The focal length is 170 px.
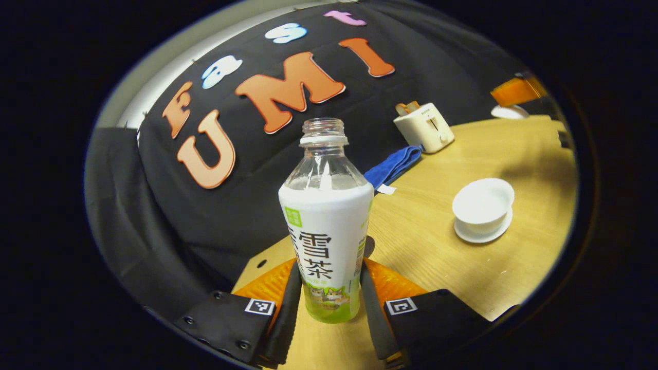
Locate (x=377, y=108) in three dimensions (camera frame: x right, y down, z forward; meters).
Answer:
(0.183, -0.343, 0.535)

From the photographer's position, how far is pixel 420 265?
15.5 cm

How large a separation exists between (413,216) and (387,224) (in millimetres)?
51

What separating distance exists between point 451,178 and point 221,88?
2.729ft

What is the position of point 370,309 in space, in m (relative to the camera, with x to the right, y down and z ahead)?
(0.024, 0.079, 0.068)

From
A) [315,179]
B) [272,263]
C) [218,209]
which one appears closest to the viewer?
[315,179]

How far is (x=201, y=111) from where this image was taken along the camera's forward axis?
45.6 cm

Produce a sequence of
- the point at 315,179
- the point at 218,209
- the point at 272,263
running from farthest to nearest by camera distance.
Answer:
the point at 218,209 → the point at 272,263 → the point at 315,179

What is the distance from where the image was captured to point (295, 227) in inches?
3.55

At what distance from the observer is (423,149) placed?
44.0 centimetres

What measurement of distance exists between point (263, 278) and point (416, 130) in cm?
50.7

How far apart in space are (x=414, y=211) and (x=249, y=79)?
2.309 feet

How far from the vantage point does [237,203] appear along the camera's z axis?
550 mm

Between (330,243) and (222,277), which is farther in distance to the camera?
(222,277)

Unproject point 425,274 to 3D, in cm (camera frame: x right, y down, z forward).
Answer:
(11.0, 11.2, 13.8)

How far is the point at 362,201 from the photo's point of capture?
0.09m

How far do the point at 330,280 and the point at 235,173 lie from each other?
0.56 meters

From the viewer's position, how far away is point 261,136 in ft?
1.64

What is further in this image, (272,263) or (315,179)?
(272,263)

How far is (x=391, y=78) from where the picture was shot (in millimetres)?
508

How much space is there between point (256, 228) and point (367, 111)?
666mm

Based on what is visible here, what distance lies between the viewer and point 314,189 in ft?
0.27

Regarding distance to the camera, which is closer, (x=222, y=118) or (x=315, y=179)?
(x=315, y=179)
